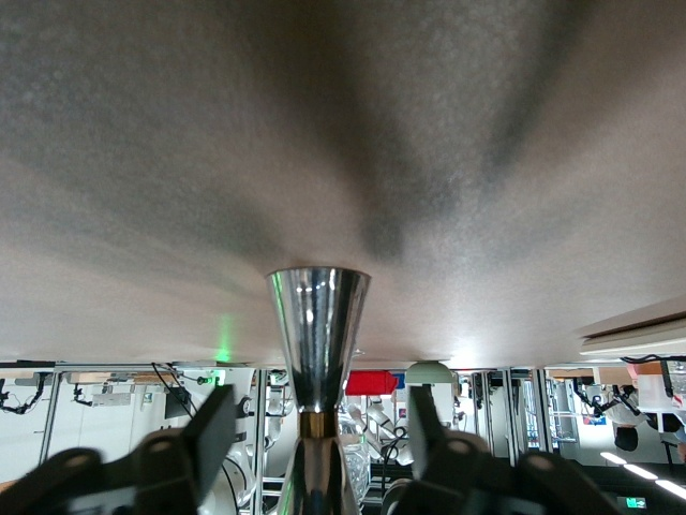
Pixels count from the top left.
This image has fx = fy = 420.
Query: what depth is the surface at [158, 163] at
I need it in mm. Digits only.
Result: 72
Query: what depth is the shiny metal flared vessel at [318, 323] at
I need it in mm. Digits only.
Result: 147
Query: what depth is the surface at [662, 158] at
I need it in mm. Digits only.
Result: 71
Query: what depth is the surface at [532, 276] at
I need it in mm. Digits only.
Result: 155
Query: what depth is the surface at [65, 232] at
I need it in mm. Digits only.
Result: 105
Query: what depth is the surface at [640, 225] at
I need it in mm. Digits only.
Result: 103
